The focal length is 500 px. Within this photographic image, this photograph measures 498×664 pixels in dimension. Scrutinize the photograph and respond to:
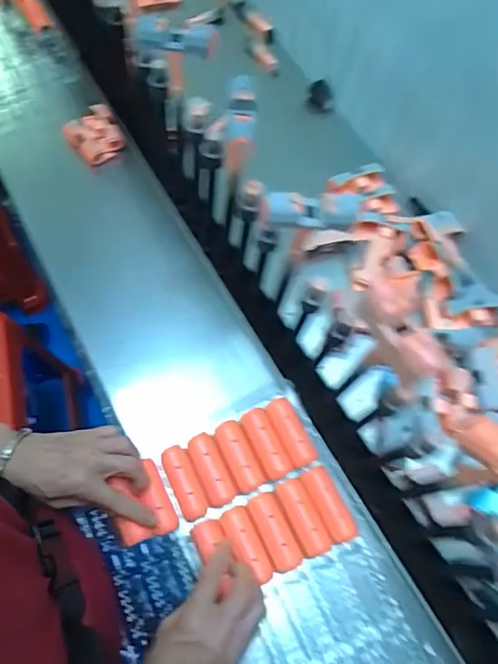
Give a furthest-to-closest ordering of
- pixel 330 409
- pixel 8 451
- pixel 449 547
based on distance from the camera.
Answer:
pixel 330 409, pixel 449 547, pixel 8 451

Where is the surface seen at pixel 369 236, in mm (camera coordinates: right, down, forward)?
(157, -128, 682)

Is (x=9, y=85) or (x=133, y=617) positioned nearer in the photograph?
(x=133, y=617)

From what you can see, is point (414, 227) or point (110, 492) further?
point (414, 227)

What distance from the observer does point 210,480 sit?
514 mm

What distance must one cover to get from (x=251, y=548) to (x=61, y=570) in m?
0.188

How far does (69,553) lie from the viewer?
394 millimetres

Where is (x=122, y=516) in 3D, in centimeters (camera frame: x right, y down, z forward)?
(-12.4, 17.9, 47.4)

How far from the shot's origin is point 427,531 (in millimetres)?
502

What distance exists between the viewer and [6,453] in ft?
1.483

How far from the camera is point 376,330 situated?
1.218ft

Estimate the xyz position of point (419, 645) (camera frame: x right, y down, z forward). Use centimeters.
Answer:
(15.7, 29.5, 49.1)

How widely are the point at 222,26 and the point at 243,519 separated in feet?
2.661

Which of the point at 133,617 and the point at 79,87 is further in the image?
the point at 79,87

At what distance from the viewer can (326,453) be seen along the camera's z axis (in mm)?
552

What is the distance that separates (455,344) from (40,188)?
0.628m

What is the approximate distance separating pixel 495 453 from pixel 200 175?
17.34 inches

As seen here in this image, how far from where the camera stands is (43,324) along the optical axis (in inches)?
56.99

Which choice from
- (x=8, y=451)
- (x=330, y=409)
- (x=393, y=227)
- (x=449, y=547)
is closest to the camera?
(x=8, y=451)

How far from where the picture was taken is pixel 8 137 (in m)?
0.741

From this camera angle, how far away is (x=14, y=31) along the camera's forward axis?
2.576 feet

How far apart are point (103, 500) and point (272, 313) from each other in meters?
0.287

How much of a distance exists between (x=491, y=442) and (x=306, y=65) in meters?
0.740
